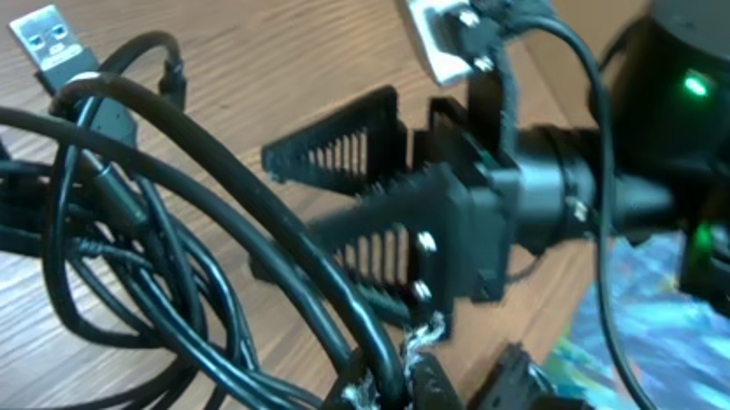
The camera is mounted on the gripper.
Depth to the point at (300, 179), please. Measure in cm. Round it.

31cm

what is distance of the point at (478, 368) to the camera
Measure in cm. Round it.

67cm

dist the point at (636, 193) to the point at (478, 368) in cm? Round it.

46cm

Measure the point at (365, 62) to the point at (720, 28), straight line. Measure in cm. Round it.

53cm

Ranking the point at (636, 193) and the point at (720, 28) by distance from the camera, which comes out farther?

the point at (636, 193)

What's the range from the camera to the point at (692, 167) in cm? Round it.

23cm

